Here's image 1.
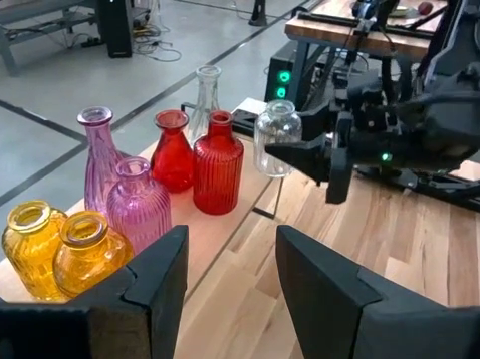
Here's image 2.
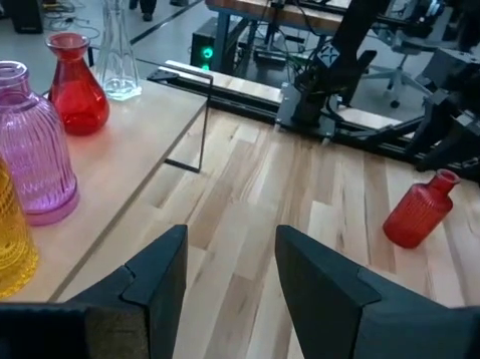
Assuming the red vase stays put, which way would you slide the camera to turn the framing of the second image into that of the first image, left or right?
right
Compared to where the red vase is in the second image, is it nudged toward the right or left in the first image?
left
